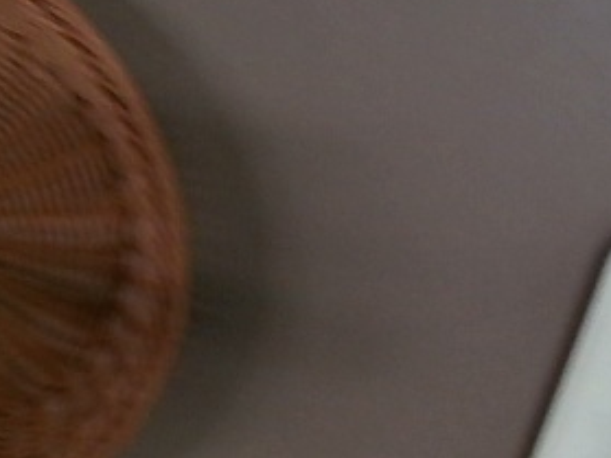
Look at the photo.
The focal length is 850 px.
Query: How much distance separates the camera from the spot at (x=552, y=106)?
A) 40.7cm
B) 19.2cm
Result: A
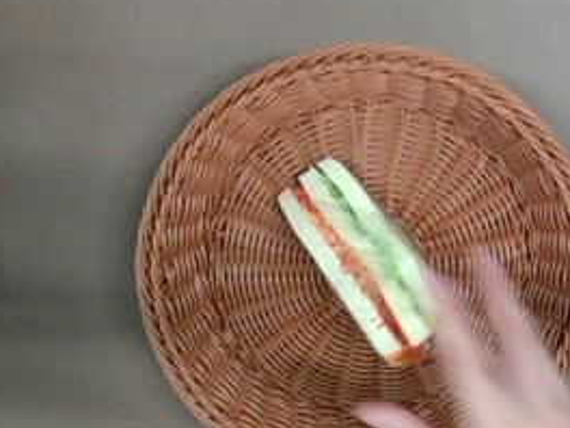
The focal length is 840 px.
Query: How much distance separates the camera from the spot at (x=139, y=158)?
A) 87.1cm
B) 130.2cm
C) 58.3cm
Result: C
